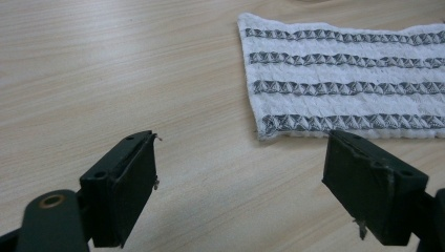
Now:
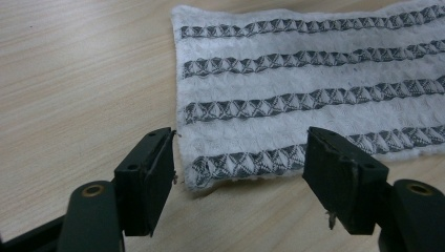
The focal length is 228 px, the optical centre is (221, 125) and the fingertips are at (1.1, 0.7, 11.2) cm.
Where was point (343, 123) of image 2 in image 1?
[374, 106]
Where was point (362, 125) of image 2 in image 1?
[389, 109]
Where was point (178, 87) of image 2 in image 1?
[247, 69]
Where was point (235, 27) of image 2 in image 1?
[286, 33]
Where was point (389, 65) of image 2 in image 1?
[411, 70]
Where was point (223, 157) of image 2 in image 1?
[285, 116]
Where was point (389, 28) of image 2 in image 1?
[411, 44]
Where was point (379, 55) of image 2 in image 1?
[402, 62]
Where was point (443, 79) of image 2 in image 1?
out of view
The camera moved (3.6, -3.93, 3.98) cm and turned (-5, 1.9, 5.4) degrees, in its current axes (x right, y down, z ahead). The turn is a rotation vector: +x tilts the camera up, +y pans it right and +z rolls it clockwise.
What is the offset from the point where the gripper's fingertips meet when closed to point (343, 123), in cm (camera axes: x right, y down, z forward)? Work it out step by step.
In image 1: (374, 106)
Lens distortion: small
Corrected for the turn = (374, 106) rotated by (5, -1.9, -5.4) degrees = (362, 72)
Shift in y = 72 - 123 = -51 px
Pixels from centre = 72 - 125 = -53 px
Depth = (focal length * move down - pixels from centre * move ahead) / shift = (228 * (-3.93) - (-53) * 3.98) / (-51) = (-896.04 - (-210.94)) / (-51) = -685.1 / (-51) = 13.4 cm
Right of the camera = (x - centre x) * depth / focal length = (343 - 221) * 13.4 / 228 = 7.2 cm
Down from the camera = (y - centre y) * depth / focal length = (123 - 125) * 13.4 / 228 = -0.1 cm
From the fingertips = (right, down, depth) - fingertips = (7.2, -0.1, 13.4) - (1.1, 0.7, 11.2) = (6.1, -0.8, 2.2) cm
Would the fingertips close on that exact spot? no
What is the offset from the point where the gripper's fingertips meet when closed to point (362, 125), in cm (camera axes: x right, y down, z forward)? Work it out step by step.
In image 1: (389, 109)
Lens distortion: small
Corrected for the turn = (389, 109) rotated by (5, -1.9, -5.4) degrees = (377, 74)
Shift in y = 74 - 125 = -51 px
Pixels from centre = 74 - 125 = -51 px
Depth = (focal length * move down - pixels from centre * move ahead) / shift = (228 * (-3.93) - (-51) * 3.98) / (-51) = (-896.04 - (-202.98)) / (-51) = -693.06 / (-51) = 13.6 cm
Right of the camera = (x - centre x) * depth / focal length = (362 - 221) * 13.6 / 228 = 8.4 cm
Down from the camera = (y - centre y) * depth / focal length = (125 - 125) * 13.6 / 228 = 0.0 cm
From the fingertips = (right, down, depth) - fingertips = (8.4, 0.0, 13.6) - (1.1, 0.7, 11.2) = (7.3, -0.7, 2.4) cm
Would the fingertips close on that exact spot? no
